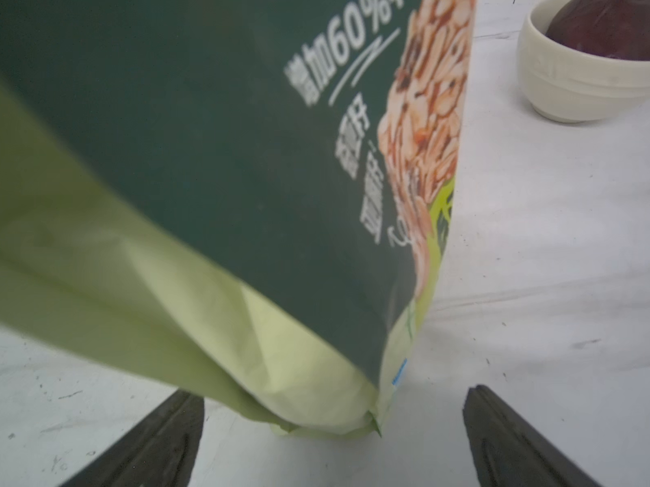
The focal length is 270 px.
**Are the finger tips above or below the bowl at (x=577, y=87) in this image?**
Below.

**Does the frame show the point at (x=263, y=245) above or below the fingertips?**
Above.

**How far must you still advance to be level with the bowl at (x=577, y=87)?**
16.6 centimetres.

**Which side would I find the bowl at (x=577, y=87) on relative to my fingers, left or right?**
Right.

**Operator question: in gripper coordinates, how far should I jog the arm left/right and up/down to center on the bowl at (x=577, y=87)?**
Right by 17.6 centimetres, up by 9.5 centimetres.

